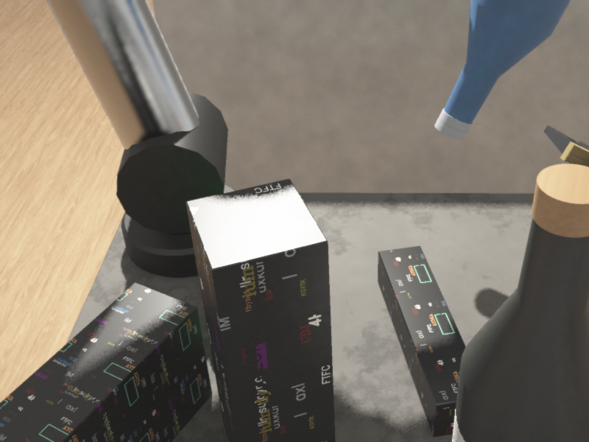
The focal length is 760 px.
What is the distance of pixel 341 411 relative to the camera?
23.89 inches

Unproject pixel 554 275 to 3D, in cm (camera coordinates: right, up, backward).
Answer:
(11.2, -2.4, -33.0)

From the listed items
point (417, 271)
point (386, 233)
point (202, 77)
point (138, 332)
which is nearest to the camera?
point (138, 332)

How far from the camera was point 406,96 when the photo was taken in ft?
3.39

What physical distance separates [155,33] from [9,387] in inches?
53.00

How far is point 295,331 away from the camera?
1.538 ft

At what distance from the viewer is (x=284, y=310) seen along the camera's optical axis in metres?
0.46

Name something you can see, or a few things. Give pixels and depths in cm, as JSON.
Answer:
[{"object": "box", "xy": [423, 332], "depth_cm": 61.9}]

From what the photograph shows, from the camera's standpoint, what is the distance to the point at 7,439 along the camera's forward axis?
48.0 centimetres

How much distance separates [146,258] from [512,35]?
1.280ft

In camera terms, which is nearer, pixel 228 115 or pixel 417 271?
pixel 417 271

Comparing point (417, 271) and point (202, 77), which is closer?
point (417, 271)

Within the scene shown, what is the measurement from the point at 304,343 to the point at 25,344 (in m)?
1.56

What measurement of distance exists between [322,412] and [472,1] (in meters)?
0.37

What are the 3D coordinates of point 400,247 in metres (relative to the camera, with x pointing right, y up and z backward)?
(0.106, -0.026, -0.770)

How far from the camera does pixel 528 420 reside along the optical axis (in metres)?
0.36

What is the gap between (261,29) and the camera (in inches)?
39.16

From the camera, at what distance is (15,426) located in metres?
0.49
